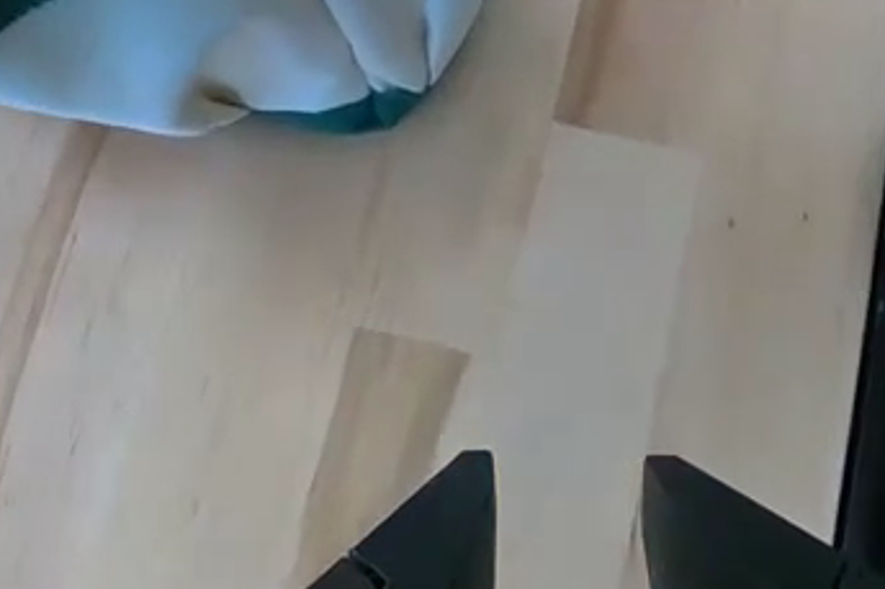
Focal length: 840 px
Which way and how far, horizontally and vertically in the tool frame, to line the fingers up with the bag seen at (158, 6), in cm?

8.3 centimetres left; 6.4 centimetres up

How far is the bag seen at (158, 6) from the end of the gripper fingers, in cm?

About 14.5 centimetres

